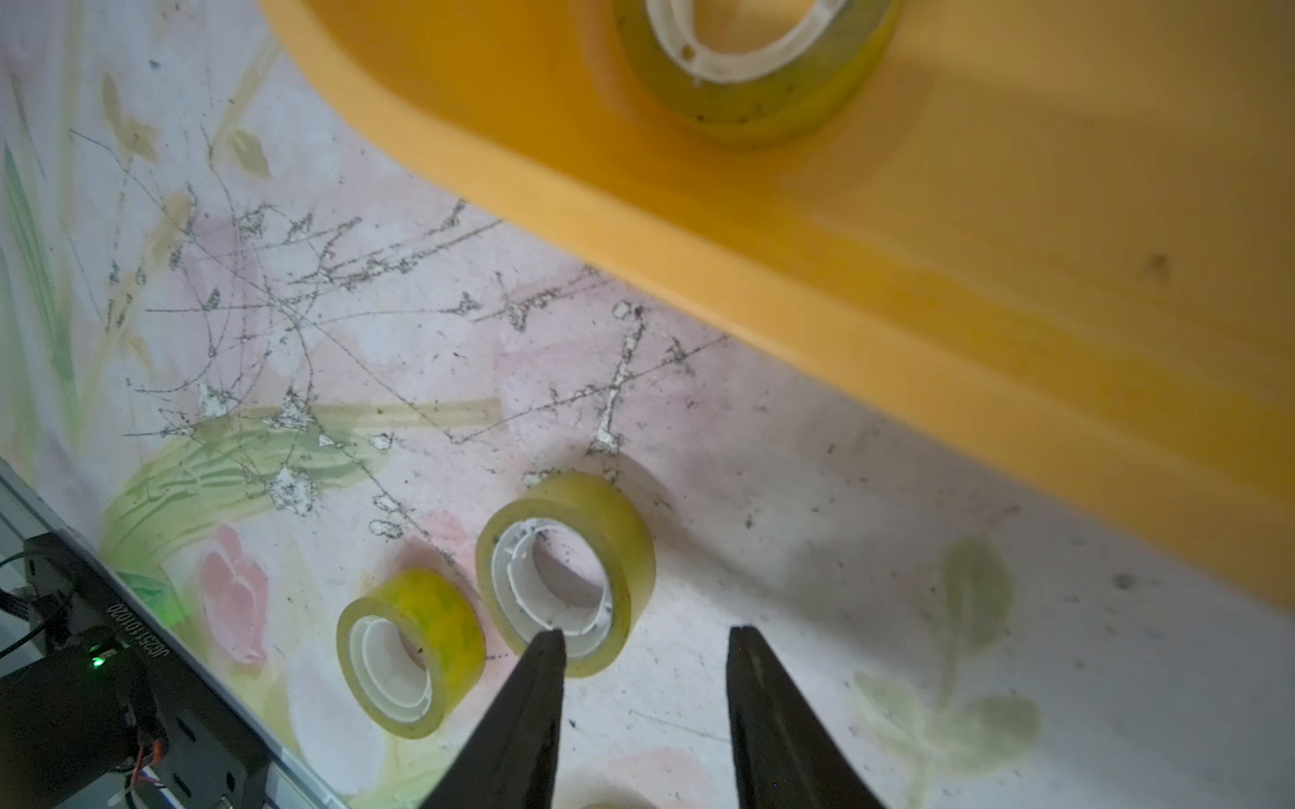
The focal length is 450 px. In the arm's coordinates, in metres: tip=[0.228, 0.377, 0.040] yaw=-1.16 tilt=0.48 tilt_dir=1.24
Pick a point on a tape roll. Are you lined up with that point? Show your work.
Tape roll: pixel (420, 613)
Going straight down, the gripper lands at: (679, 588)
Error right in the picture ≈ -0.079 m
Error up in the picture ≈ -0.019 m
Picture right, in the arm's axes = (cos(yaw), sin(yaw)) = (cos(-1.16), sin(-1.16)) = (0.399, -0.917)
Picture up, in the arm's axes = (-sin(yaw), cos(yaw)) = (0.917, 0.399)
Move = error right × picture right + error up × picture up = -0.079 × (0.399, -0.917) + (-0.019) × (0.917, 0.399) = (-0.049, 0.065) m
Target = tip + move = (0.228, 0.377) + (-0.049, 0.065) = (0.179, 0.442) m
Length of the move = √((-0.049)² + 0.065²) = 0.081 m
Lined up (within 0.02 m)? 0.081 ≥ 0.02, so no
